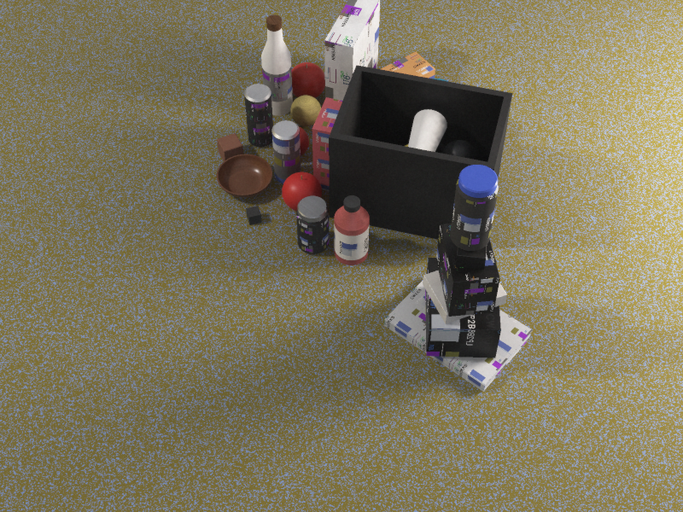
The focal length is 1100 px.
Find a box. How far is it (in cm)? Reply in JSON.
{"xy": [351, 44], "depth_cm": 216.0}
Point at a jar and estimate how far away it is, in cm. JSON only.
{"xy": [474, 207], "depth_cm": 166.9}
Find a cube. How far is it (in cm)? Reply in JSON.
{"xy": [230, 146], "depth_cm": 220.4}
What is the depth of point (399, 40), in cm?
246.9
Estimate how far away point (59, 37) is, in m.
2.470
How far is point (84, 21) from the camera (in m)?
2.506
